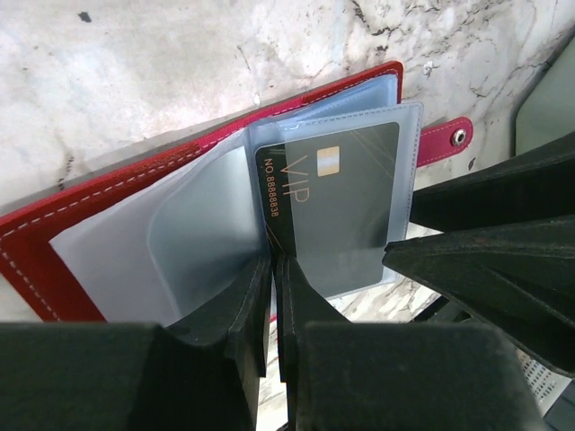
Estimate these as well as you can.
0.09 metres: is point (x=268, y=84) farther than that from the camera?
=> Yes
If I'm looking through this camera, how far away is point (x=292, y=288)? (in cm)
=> 10.3 centimetres
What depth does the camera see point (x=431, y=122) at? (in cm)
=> 19.4 centimetres
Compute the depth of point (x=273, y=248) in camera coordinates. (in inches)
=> 5.6 inches
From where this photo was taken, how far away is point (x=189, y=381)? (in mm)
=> 49 millimetres
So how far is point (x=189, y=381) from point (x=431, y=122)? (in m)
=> 0.188 metres
